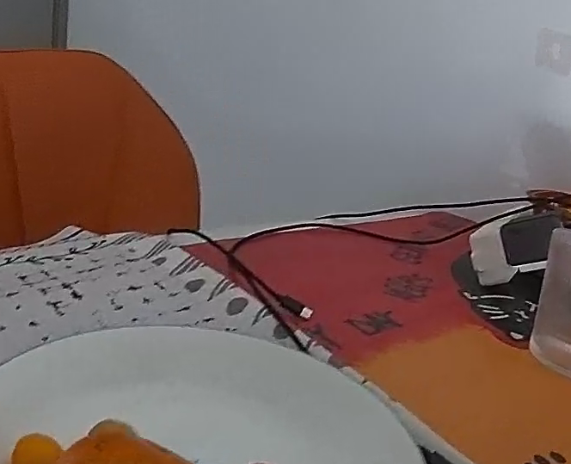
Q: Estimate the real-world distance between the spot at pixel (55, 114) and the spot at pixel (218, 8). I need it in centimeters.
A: 55.2 centimetres
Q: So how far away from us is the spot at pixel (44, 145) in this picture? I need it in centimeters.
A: 78.8 centimetres
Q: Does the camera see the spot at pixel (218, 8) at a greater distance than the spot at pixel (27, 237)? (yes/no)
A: yes
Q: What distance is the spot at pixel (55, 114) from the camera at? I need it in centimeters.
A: 79.8 centimetres
